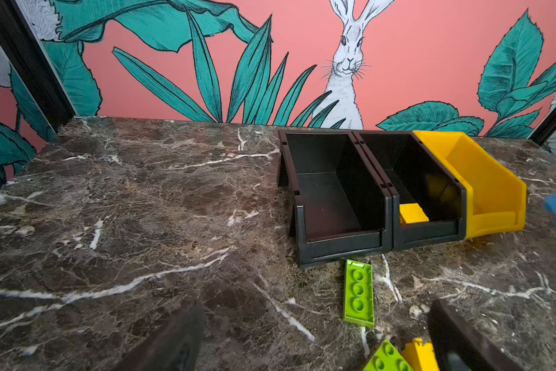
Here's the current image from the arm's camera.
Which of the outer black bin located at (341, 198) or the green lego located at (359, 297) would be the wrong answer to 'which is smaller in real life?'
the outer black bin
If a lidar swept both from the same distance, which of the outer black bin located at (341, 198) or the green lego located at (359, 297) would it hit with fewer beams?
the green lego
